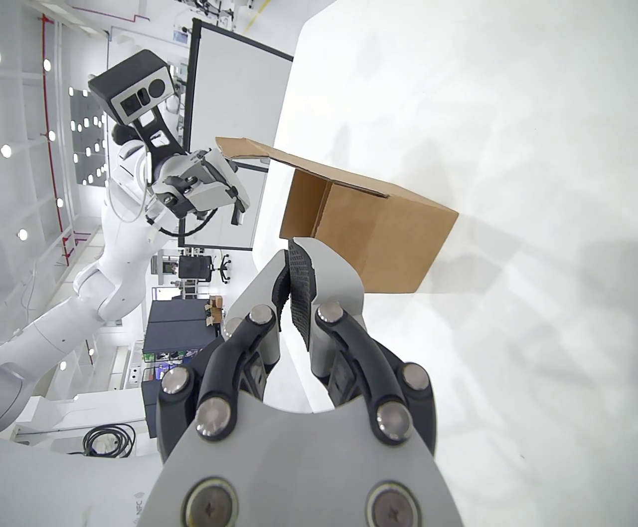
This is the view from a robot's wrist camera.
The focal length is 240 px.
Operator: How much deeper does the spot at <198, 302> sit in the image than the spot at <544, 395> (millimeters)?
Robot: About 5137 millimetres
